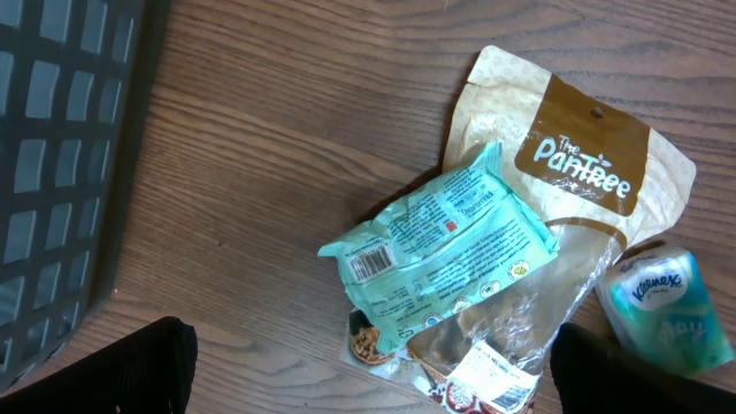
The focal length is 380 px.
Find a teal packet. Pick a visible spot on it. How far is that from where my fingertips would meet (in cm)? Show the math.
Where the fingertips would meet: at (365, 340), depth ≈ 9.5 cm
Teal packet: at (458, 239), depth ≈ 21.4 cm
Ahead = object depth - fingertip depth = 21.4 - 9.5 = 11.9 cm
Right of the fingertips ≈ 5.2 cm
Down from the fingertips ≈ -1.6 cm
Total distance = √(ahead² + right² + down²) = √(11.9² + 5.2² + (-1.6)²) = 13.1 cm
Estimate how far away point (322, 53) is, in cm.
25.0
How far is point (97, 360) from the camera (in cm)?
6.9
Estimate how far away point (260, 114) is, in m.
0.26
